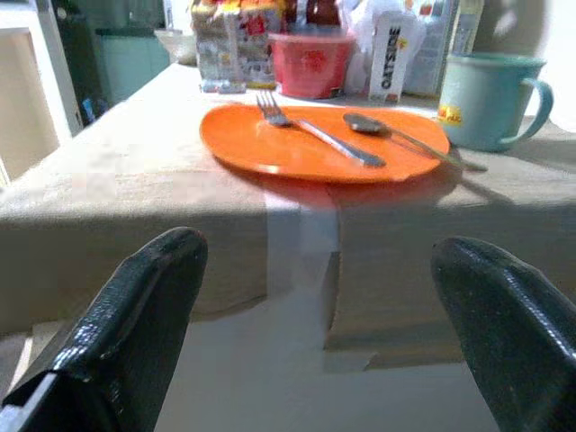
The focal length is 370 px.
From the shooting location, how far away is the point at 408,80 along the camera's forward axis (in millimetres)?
568

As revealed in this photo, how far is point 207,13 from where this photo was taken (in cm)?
56.1

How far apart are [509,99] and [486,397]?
0.323 m

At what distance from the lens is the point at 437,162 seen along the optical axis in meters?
0.281

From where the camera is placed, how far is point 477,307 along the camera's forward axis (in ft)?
0.262

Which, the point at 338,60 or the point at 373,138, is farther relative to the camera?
the point at 338,60

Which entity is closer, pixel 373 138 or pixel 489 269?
pixel 489 269

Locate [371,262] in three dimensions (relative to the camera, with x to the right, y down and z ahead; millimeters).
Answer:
(57, 34, 270)

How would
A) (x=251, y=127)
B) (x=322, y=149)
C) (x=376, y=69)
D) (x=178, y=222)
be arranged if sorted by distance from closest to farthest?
(x=178, y=222) → (x=322, y=149) → (x=251, y=127) → (x=376, y=69)

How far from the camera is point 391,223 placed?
0.833 ft

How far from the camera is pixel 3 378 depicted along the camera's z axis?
0.254 metres

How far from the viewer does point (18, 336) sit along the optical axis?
9.84 inches

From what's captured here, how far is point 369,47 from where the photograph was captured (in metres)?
0.503

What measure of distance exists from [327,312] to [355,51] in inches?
14.99

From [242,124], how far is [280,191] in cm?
14.4

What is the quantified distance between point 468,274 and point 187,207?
0.187 m

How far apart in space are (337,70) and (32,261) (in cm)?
44.3

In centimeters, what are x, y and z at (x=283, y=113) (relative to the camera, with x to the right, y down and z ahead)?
(-1.1, -11.3, 40.9)

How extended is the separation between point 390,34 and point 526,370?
0.503m

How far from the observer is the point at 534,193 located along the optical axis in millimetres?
276

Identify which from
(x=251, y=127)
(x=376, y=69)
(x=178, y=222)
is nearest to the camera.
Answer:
(x=178, y=222)

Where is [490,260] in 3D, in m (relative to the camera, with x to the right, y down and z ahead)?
(0.042, 0.010, 0.079)

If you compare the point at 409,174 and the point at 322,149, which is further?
the point at 322,149
